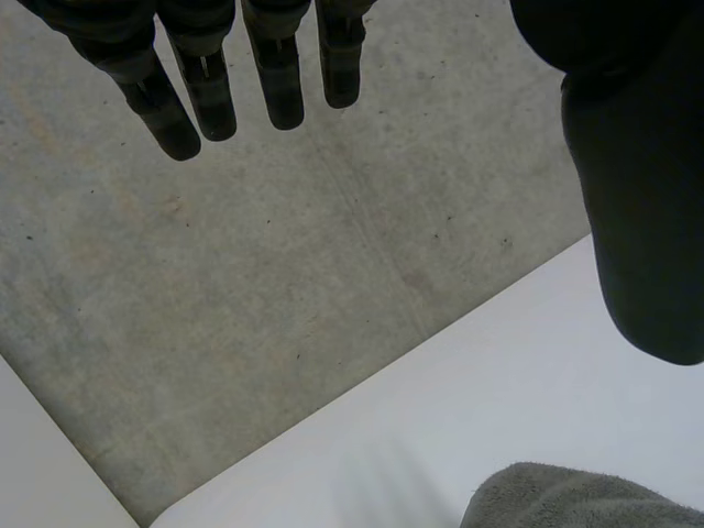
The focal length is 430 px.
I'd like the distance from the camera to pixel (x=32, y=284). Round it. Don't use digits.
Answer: Sixty-two centimetres
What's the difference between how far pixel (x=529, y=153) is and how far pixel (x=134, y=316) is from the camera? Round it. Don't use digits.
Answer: Eleven centimetres
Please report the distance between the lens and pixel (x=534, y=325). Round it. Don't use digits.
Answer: Sixty-six centimetres
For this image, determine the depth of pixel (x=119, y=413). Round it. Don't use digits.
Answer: Sixty-seven centimetres
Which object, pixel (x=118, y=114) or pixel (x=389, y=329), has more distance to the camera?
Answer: Pixel (x=389, y=329)
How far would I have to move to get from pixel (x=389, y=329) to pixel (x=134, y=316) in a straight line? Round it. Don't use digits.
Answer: Forty-one centimetres
